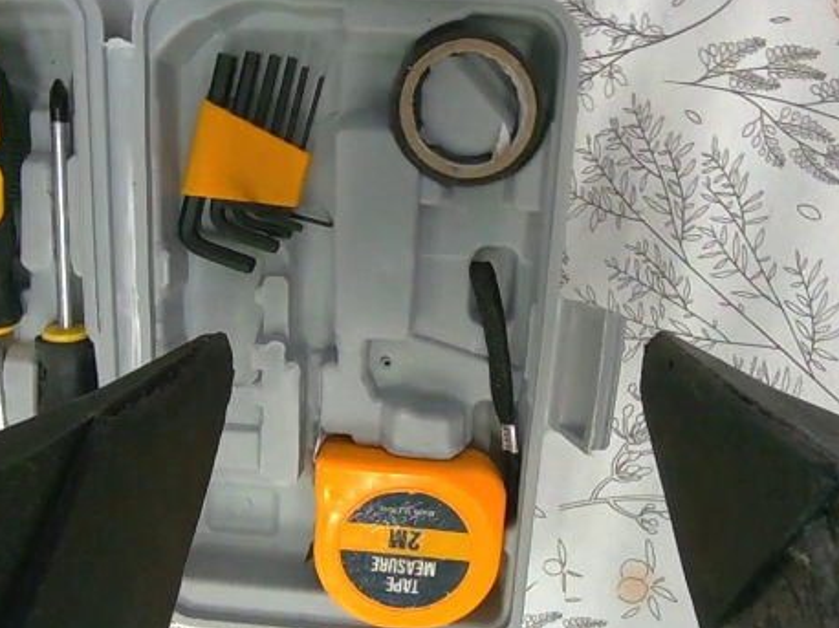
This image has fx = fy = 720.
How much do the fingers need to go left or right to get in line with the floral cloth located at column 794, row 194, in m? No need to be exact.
right: 0.11
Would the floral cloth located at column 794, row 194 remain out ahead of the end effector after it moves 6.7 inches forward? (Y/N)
N
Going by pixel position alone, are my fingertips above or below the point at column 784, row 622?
above
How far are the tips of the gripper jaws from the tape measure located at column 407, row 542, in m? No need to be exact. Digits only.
0.10
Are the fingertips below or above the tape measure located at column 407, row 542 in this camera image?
above
